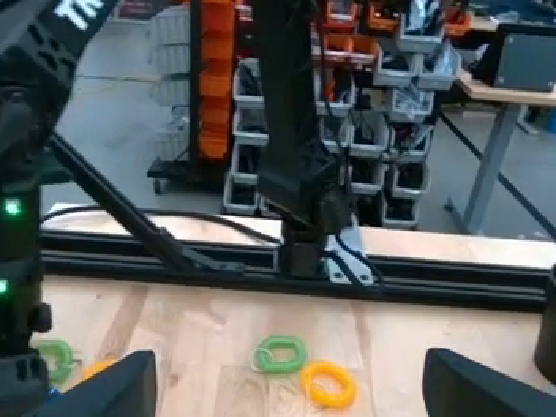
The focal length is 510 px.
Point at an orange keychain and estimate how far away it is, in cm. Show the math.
Location: (318, 368)
Opposite edges: (302, 383), (356, 383)
Apparent span = 356 - 302 = 54 px
True span ~ 5.0 cm
Distance from the camera = focal length * true span / apparent span = 510 * 5.0 / 54 = 47.2 cm
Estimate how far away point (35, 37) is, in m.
0.295
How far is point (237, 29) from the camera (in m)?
2.199
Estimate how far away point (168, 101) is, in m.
2.625
